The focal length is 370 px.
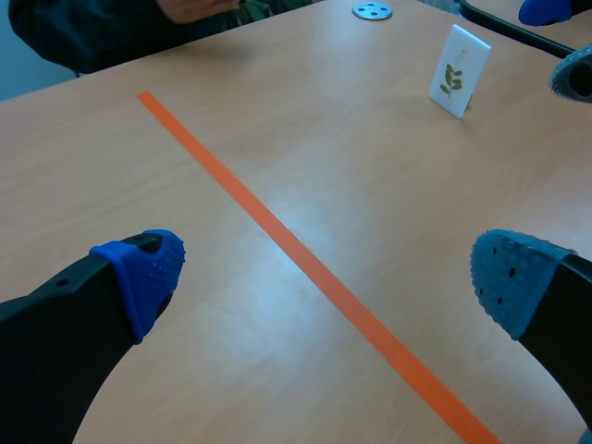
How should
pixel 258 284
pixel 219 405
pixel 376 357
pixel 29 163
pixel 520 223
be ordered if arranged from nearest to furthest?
pixel 219 405
pixel 376 357
pixel 258 284
pixel 520 223
pixel 29 163

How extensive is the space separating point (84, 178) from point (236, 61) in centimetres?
28.8

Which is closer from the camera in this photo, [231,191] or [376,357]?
[376,357]

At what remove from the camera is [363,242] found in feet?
1.153

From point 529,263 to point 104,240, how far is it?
0.357 m

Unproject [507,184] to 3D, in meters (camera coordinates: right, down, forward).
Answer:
(0.233, -0.051, 0.403)

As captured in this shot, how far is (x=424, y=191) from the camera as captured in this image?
395mm

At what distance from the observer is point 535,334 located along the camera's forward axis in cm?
8.8

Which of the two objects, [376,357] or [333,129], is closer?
[376,357]

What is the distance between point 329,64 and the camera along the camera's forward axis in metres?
0.550

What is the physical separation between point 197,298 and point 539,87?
0.554 m

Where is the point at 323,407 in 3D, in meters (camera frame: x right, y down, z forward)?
(0.018, 0.129, 0.263)

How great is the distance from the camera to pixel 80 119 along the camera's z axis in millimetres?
460

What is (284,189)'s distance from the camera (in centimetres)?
39.2

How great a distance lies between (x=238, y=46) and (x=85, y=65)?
0.816 feet

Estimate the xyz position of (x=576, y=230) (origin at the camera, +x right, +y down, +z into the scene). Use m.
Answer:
(0.282, 0.001, 0.365)

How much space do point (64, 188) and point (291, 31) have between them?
0.437 metres

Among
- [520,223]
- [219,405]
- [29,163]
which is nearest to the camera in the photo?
[219,405]

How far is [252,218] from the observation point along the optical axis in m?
0.367

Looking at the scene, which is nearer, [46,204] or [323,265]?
[323,265]

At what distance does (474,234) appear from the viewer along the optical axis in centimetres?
36.0

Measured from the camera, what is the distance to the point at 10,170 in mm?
403

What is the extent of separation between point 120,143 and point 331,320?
0.327m
